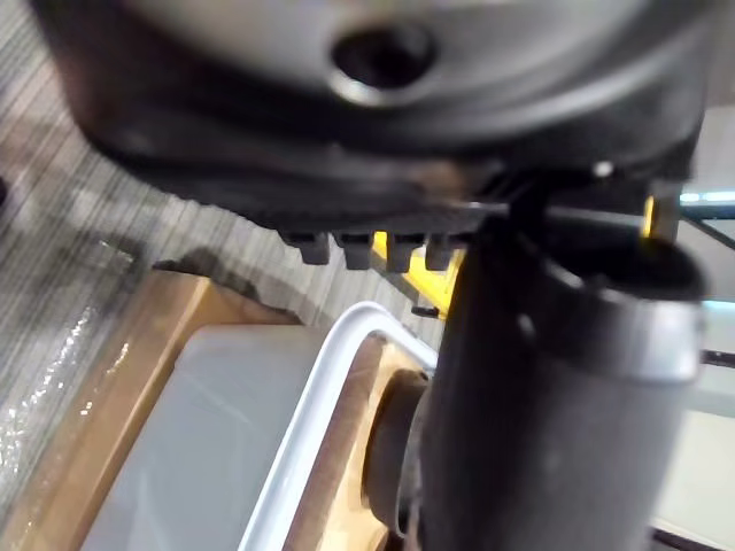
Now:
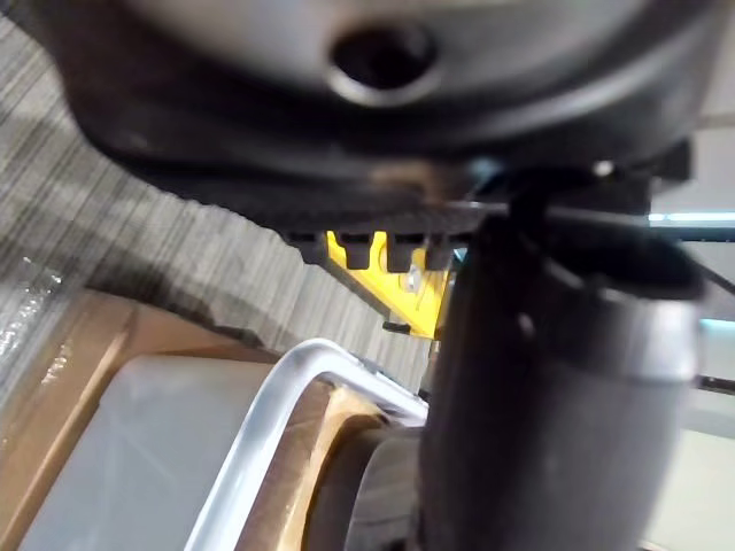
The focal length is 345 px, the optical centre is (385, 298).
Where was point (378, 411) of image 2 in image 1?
[420, 369]
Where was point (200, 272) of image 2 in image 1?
[247, 256]
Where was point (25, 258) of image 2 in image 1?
[101, 242]
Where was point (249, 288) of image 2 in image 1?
[290, 272]
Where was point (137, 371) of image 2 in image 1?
[206, 337]
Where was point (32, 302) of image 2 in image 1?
[108, 281]
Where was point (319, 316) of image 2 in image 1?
[353, 298]
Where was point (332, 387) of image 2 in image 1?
[384, 342]
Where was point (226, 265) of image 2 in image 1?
[270, 249]
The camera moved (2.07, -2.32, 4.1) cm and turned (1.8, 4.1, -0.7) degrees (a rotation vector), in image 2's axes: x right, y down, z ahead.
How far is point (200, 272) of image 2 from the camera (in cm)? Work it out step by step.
Same point in image 1: (247, 256)
Lens distortion: small
Corrected for the turn = (247, 256) rotated by (-1.8, -4.1, 0.7) degrees = (218, 264)
Disparity in x = 218 - 200 = 18 px
Pixels from centre = 218 - 385 = -167 px
Depth = (focal length * move right - pixels from centre * move ahead) / disparity = (345 * 2.07 - (-167) * 4.1) / 18 = (714.15 - (-684.7)) / 18 = 1398.85 / 18 = 77.7 cm
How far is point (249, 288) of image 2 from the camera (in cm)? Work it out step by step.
Same point in image 1: (290, 272)
Lens distortion: small
Corrected for the turn = (290, 272) rotated by (-1.8, -4.1, 0.7) degrees = (263, 281)
Disparity in x = 263 - 249 = 14 px
Pixels from centre = 263 - 385 = -122 px
Depth = (focal length * move right - pixels from centre * move ahead) / disparity = (345 * 2.07 - (-122) * 4.1) / 14 = (714.15 - (-500.2)) / 14 = 1214.35 / 14 = 86.7 cm
